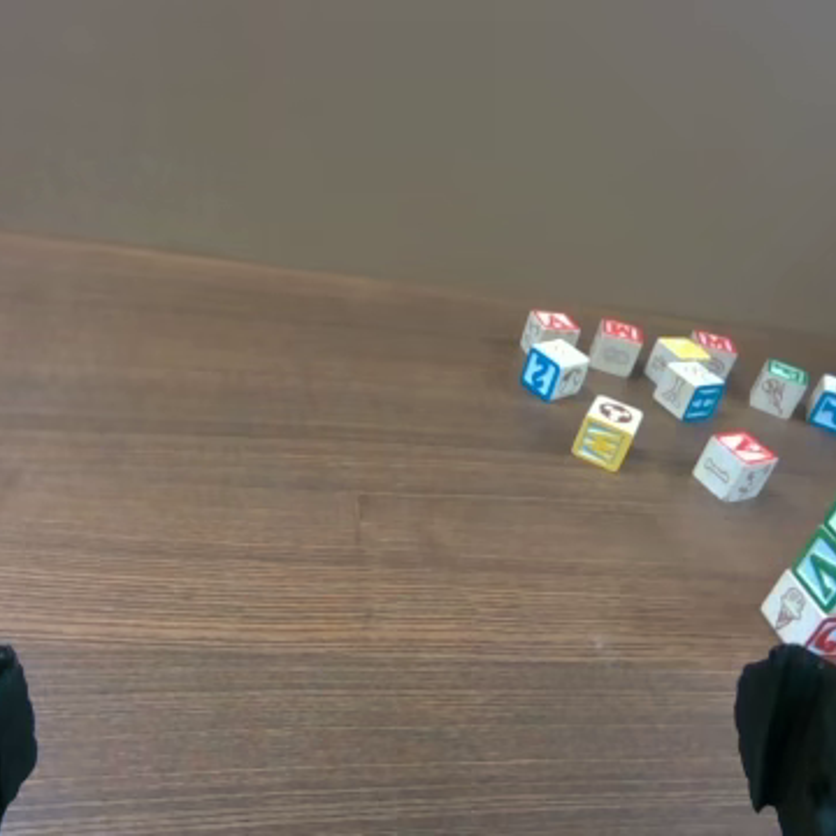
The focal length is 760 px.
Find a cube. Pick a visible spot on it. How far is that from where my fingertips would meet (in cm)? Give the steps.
Where the fingertips would meet: at (392, 686), depth: about 9.5 cm
Cube: at (611, 421), depth: about 44.5 cm
Forward = object depth - fingertip depth = 44.5 - 9.5 = 35.0 cm
Right of the fingertips: about 12.6 cm
Down from the fingertips: about -3.3 cm
Distance = sqrt(forward^2 + right^2 + down^2) = sqrt(35.0^2 + 12.6^2 + (-3.3)^2) = 37.3 cm
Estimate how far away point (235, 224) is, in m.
0.592
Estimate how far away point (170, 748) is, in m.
0.260
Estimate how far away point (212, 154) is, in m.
0.561
